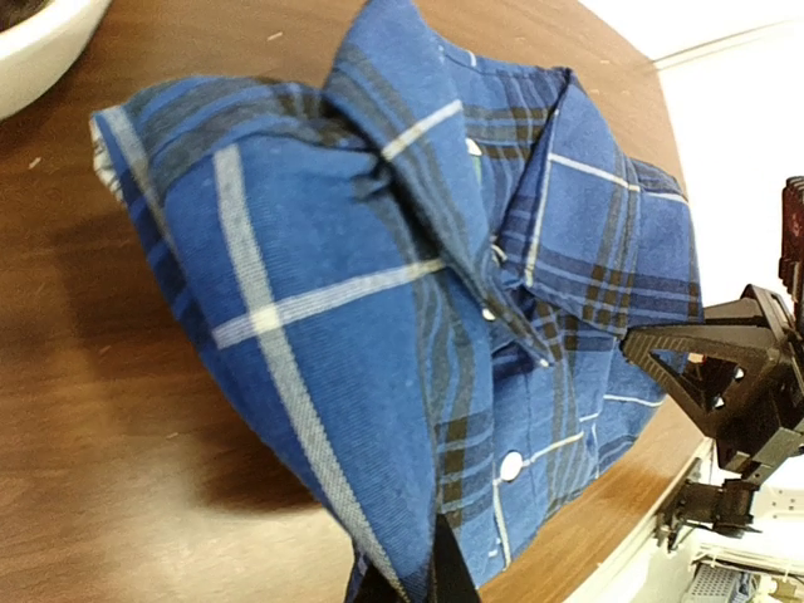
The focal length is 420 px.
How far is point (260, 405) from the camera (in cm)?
7.6
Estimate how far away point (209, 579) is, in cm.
16.5
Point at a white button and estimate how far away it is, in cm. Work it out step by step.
Location: (511, 464)
Edges: (505, 481), (517, 451)
Span in the image = √((517 − 505)² + (481 − 451)²) = 32 px
Real span ≈ 1.4 cm
Depth = focal length × real span ÷ span in the image = 420 × 1.4 ÷ 32 = 18.4 cm
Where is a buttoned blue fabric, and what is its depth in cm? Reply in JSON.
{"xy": [336, 245], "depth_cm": 8.5}
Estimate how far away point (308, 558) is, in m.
0.198
